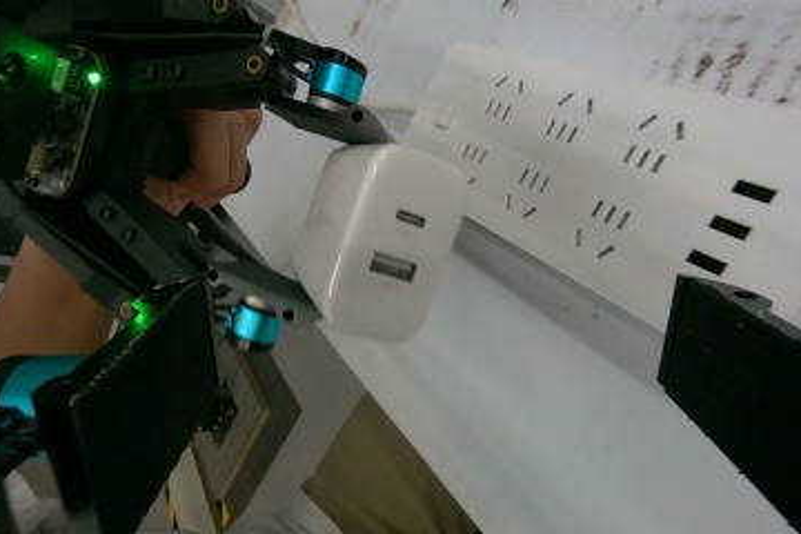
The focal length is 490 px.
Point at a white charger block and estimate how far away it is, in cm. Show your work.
Position in the image: (388, 203)
Edge pixels: (343, 330), (410, 146)
Size in pixels = sqrt((410 - 343)^2 + (330 - 146)^2) = 196 px
True size: about 4.7 cm
Distance from the camera = focal length * true size / size in pixels = 490 * 4.7 / 196 = 11.8 cm
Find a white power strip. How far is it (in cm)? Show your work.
Position in the image: (644, 181)
Edge pixels: (610, 298), (653, 86)
Size in pixels = sqrt((653 - 610)^2 + (298 - 86)^2) = 216 px
True size: about 8.8 cm
Distance from the camera = focal length * true size / size in pixels = 490 * 8.8 / 216 = 20.0 cm
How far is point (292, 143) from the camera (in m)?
0.460
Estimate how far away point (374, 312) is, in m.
0.121
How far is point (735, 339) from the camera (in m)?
0.079
